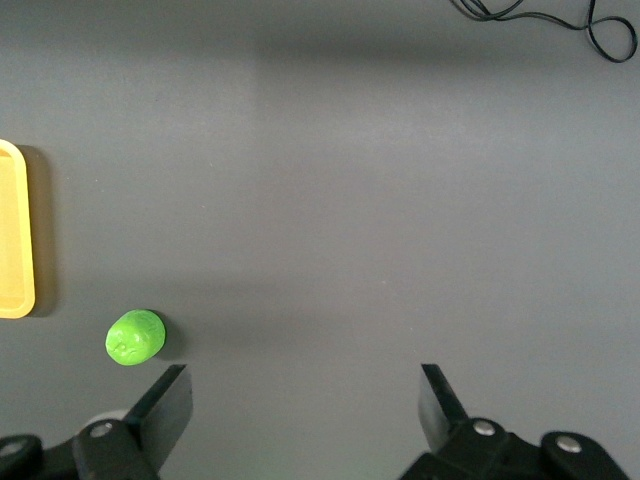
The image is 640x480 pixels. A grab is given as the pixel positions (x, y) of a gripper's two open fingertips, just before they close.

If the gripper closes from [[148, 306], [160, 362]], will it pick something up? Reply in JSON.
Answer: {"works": false, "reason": "slips"}

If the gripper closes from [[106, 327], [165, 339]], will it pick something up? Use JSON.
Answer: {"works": true}

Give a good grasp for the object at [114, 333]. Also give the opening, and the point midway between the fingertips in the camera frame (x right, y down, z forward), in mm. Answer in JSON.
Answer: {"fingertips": [[115, 315], [156, 360]], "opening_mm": 90, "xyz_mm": [-276, 143, 571]}

